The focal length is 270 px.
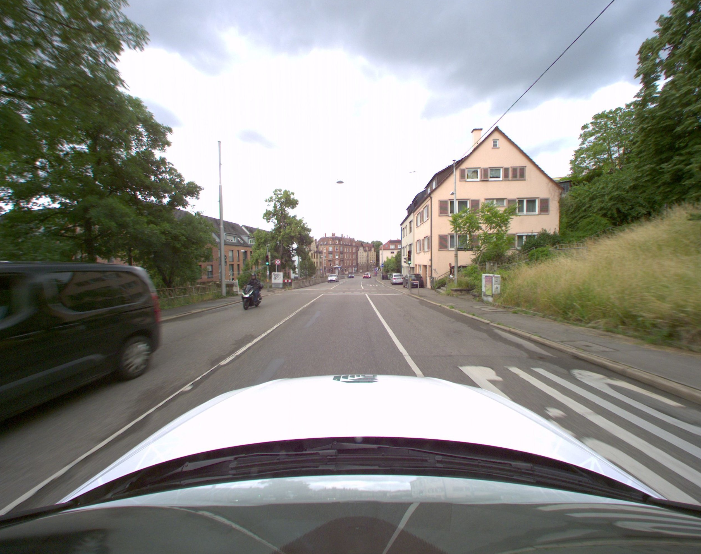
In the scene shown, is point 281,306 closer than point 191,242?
Yes

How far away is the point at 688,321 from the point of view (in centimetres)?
505

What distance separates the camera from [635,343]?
554 cm

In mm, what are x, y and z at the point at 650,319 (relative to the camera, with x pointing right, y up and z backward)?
(6198, -859, -5595)

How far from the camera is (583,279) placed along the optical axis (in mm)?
8600

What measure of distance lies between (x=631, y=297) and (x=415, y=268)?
26632mm

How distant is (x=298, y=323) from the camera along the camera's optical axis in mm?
8578

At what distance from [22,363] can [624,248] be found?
17997mm

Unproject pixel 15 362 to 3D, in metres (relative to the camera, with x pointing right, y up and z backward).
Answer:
(-3.29, -0.83, -2.69)

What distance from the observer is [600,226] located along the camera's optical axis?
22.2 metres

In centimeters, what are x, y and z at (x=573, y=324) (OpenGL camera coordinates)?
(627, -133, -763)

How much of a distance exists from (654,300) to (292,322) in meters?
8.92

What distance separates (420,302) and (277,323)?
29.6 ft

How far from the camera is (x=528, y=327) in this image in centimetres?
735

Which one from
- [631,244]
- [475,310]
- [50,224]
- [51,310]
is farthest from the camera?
[50,224]

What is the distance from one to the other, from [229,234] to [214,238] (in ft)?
125

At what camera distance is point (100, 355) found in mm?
3625

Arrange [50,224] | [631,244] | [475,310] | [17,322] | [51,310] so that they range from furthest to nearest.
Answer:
[50,224] → [631,244] → [475,310] → [51,310] → [17,322]

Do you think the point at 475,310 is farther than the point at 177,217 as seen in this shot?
No

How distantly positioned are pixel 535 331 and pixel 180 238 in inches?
639

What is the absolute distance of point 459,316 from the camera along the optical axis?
1023cm

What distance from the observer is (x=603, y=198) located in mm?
25375

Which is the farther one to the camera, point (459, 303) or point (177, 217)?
point (177, 217)
